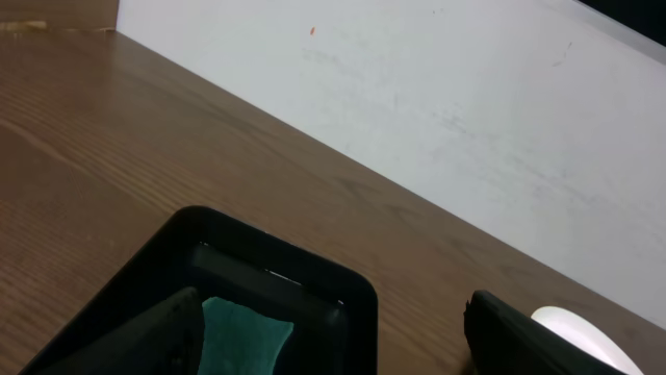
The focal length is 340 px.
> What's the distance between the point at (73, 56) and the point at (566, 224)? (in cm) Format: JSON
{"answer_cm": 83.4}
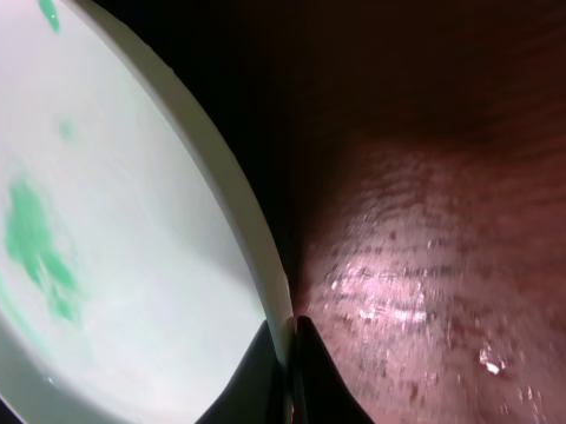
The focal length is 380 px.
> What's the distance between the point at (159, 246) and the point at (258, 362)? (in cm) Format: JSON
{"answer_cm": 4.9}
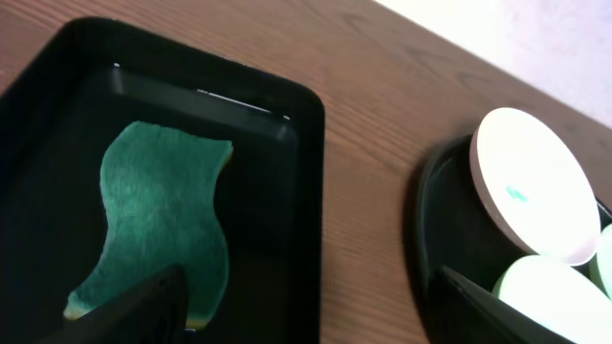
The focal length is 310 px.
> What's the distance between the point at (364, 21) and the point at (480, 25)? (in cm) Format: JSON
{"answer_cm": 21.2}
